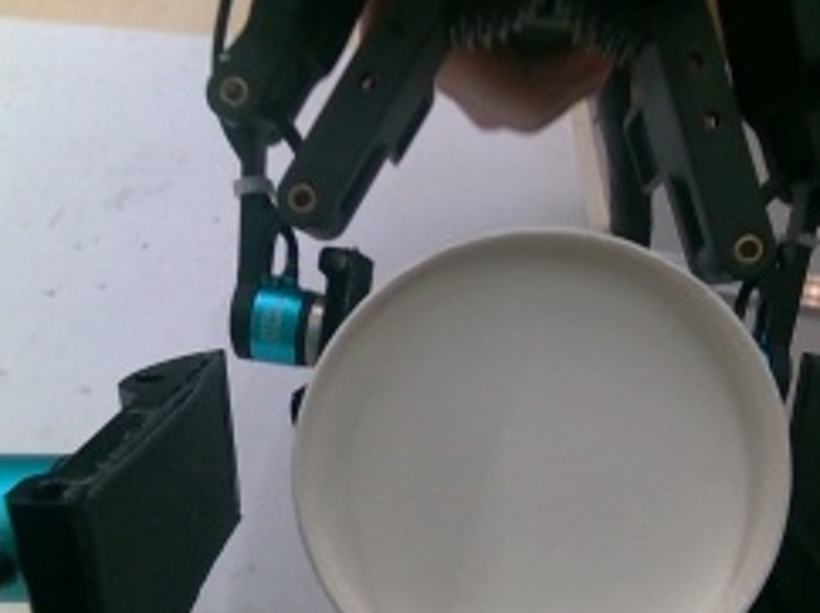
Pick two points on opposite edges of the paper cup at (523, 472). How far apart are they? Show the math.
Real size ≈ 5.8 cm
Edges: (296, 472), (787, 472)
Size in the image = 787 − 296 = 491 px
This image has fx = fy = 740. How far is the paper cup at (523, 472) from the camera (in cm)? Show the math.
Distance = focal length × real size ÷ size in the image = 740 × 5.8 ÷ 491 = 8.7 cm
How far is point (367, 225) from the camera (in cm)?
33.5
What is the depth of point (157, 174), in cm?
34.6
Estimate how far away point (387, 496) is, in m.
0.088
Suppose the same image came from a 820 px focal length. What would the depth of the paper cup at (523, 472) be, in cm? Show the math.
Distance = focal length × real size ÷ size in the image = 820 × 5.8 ÷ 491 = 9.7 cm
